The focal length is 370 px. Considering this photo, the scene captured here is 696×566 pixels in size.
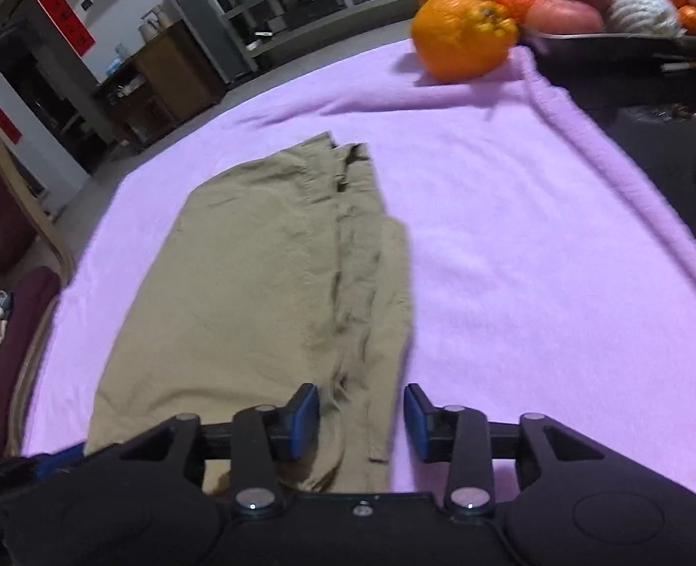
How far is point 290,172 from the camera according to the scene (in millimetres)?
241

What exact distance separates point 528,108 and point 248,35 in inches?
92.61

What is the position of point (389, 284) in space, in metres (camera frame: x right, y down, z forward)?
(0.020, 0.001, 0.177)

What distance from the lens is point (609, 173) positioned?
18.4 cm

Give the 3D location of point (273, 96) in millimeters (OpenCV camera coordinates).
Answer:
(-111, -275, 481)

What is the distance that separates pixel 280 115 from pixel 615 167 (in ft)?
1.221

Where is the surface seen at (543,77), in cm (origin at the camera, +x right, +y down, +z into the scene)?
(18.0, -19.7, 26.8)

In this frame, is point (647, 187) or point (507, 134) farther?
point (507, 134)

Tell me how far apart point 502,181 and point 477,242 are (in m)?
0.055

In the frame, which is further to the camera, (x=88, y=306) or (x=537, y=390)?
(x=88, y=306)

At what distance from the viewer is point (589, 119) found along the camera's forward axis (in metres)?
0.216

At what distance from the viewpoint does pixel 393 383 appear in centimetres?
14.6

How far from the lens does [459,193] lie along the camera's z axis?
228 mm

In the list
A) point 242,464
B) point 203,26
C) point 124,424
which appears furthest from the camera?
point 203,26

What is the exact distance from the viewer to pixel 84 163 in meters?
3.173

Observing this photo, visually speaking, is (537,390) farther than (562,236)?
No

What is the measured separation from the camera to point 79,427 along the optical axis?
9.97 inches

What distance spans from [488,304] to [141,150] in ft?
9.592

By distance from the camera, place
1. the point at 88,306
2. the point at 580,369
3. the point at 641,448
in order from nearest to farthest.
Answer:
the point at 641,448
the point at 580,369
the point at 88,306

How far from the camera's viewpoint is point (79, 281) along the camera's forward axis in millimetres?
428

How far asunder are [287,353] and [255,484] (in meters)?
0.101

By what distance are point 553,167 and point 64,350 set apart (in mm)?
527

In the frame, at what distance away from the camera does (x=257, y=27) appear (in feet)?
6.218
